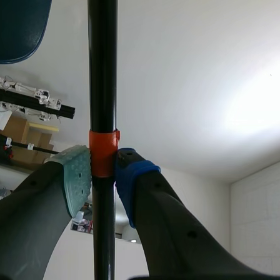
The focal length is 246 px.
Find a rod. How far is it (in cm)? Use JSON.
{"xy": [102, 82], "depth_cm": 9.6}
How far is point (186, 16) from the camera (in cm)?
112.9
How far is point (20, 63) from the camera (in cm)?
158.6
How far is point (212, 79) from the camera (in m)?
1.442
